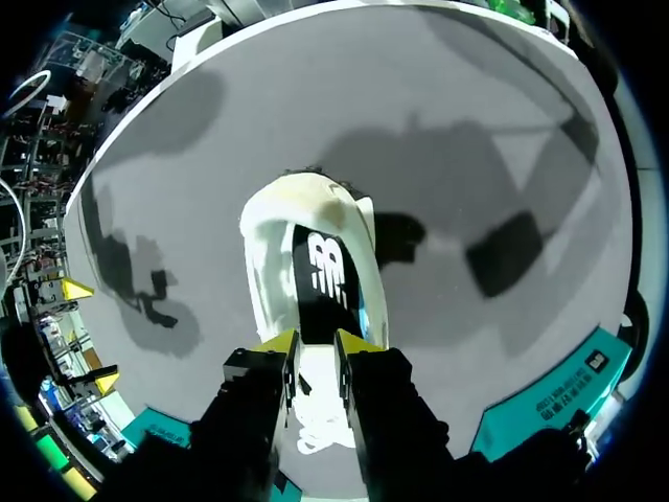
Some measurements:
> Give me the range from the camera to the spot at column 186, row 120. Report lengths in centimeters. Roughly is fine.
about 21 cm
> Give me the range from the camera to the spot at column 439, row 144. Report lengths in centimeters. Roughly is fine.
about 18 cm
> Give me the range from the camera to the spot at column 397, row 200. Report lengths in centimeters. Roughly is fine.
about 19 cm
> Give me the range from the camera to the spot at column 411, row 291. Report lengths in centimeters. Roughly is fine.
about 20 cm
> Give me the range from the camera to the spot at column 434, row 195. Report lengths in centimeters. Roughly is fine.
about 19 cm
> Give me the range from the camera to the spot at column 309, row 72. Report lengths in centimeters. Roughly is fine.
about 19 cm
